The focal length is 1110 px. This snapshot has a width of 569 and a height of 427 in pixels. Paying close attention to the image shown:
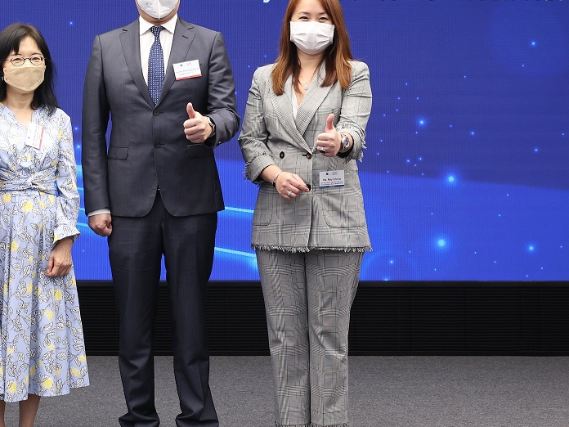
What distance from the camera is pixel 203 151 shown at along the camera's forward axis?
3.23 metres

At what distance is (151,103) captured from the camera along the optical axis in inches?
125

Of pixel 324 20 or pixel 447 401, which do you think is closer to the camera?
pixel 324 20

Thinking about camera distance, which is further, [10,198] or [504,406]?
[504,406]

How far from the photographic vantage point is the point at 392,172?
5715 mm

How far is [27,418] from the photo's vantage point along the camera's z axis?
123 inches

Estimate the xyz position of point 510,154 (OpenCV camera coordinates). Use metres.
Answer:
(1.09, -0.29, 5.85)

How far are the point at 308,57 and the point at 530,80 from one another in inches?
110

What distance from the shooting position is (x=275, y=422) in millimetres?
3455

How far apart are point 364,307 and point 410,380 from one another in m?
0.81

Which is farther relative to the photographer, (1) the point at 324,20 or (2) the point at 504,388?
(2) the point at 504,388

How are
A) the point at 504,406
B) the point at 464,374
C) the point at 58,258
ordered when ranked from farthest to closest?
the point at 464,374 > the point at 504,406 > the point at 58,258

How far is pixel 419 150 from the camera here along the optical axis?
5.74 metres

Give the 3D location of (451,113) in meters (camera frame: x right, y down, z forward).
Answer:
(0.80, -0.50, 5.77)

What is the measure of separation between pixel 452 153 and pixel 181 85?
2.81 m

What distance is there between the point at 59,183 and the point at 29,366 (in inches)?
20.4

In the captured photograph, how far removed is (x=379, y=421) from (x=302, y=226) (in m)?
1.10

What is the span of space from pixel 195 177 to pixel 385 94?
2646 mm

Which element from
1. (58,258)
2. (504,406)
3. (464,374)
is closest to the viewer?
(58,258)

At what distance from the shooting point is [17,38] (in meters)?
2.99

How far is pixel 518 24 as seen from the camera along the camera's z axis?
5833 millimetres

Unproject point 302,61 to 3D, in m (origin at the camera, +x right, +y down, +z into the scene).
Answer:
(0.05, -0.44, 3.32)

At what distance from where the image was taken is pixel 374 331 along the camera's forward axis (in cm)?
577
